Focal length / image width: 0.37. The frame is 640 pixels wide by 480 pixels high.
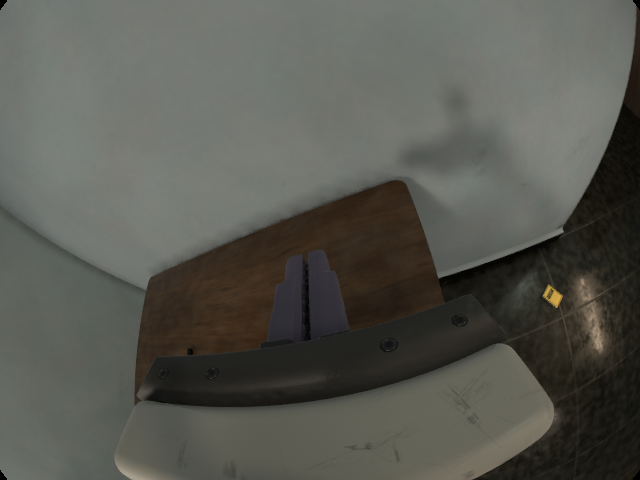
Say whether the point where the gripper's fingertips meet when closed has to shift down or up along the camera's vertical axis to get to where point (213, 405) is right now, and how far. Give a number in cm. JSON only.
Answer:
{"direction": "down", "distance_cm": 2.7}

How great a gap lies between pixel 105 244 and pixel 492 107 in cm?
106.8

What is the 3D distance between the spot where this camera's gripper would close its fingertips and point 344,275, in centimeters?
23.3

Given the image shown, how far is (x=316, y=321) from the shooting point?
0.291 feet

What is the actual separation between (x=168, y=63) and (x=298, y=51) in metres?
0.179

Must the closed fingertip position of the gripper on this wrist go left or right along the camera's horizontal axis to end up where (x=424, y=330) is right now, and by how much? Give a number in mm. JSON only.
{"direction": "right", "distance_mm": 34}

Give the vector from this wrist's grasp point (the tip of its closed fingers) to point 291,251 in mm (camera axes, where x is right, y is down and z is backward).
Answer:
(-48, 5, -300)

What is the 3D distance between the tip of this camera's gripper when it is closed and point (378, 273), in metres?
0.224

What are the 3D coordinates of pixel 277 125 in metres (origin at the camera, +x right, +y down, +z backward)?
(-0.065, -0.175, -0.331)

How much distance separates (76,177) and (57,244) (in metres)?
0.545

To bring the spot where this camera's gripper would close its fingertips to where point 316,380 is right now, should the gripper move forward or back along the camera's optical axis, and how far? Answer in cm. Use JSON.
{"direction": "back", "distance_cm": 10.2}

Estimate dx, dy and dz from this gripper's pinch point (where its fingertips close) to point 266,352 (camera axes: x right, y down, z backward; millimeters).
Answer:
(-8, 15, 90)

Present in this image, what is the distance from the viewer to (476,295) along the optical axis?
86.3 cm

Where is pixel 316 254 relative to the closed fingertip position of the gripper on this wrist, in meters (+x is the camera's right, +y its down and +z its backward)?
(0.005, -0.008, 0.011)

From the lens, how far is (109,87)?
0.206m

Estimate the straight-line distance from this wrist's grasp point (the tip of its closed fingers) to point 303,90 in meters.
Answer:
0.261

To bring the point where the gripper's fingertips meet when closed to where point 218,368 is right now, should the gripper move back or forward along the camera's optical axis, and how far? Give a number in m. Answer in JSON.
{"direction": "back", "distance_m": 0.093}

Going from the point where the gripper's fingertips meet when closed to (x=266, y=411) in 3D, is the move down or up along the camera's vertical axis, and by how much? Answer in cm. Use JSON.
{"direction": "down", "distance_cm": 2.2}

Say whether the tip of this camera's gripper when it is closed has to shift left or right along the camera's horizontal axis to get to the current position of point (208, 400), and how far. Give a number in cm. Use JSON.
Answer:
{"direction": "left", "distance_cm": 2.2}

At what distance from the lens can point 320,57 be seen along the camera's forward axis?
0.798 ft
